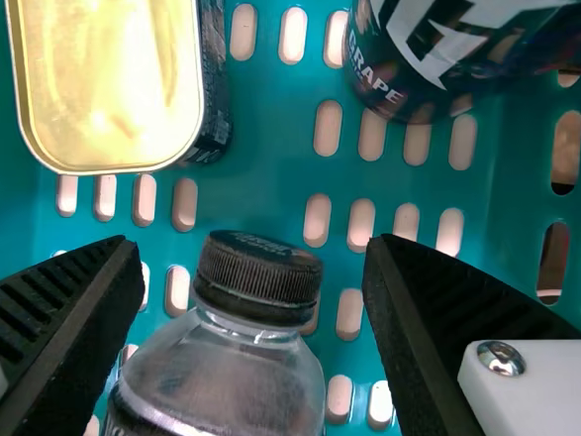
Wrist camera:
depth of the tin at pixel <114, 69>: 10.8 centimeters
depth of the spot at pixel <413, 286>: 9.6 centimeters
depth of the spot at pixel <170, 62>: 10.7 centimeters
